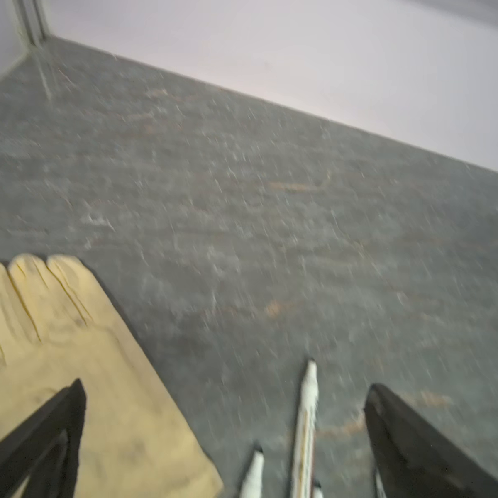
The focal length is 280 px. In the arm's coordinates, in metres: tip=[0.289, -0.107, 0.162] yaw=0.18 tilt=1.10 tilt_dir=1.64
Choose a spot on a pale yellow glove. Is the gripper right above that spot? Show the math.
Pale yellow glove: pixel (37, 357)
Going straight down, the gripper lands at: (173, 437)
Gap right in the image ≈ -0.108 m
Gap up in the image ≈ 0.048 m
Image right, in the arm's axes = (cos(yaw), sin(yaw)) = (cos(0.18), sin(0.18)) = (0.984, 0.179)
Image up, in the arm's axes = (-sin(yaw), cos(yaw)) = (-0.179, 0.984)
Move = gap right · image right + gap up · image up = -0.108 · (0.984, 0.179) + 0.048 · (-0.179, 0.984) = (-0.115, 0.028) m
Target = tip + move = (0.289, -0.107) + (-0.115, 0.028) = (0.174, -0.079) m
Length of the move = √((-0.115)² + 0.028²) = 0.118 m
Lined up (within 0.02 m)? 0.118 ≥ 0.02, so no
